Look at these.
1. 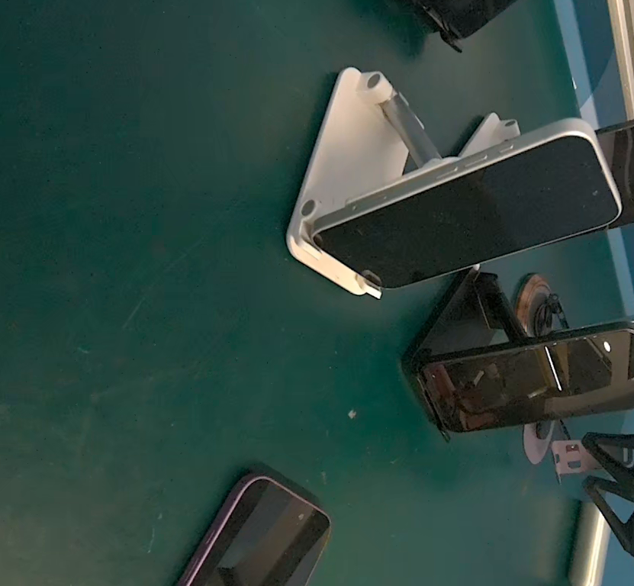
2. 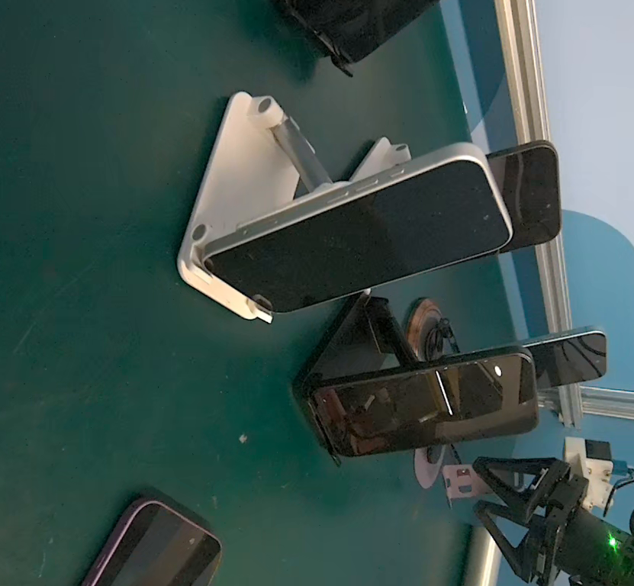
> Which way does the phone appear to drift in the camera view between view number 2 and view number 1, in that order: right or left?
right
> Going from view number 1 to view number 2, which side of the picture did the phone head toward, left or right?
left
